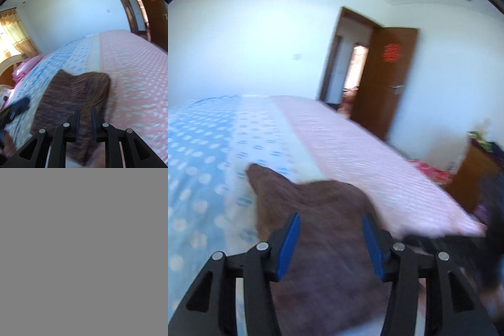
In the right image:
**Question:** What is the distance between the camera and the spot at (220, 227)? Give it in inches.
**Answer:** It's about 7.2 inches away.

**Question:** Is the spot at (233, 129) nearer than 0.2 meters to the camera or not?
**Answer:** no

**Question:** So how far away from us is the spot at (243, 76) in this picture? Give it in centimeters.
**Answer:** That's 144.8 centimeters.

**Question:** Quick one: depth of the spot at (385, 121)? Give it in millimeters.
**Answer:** Roughly 2207 millimeters from the viewpoint.

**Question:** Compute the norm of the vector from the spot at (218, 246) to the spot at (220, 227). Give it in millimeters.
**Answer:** Just about 34 millimeters.

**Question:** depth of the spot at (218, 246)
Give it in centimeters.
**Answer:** The camera is 15.6 centimeters from the spot at (218, 246).

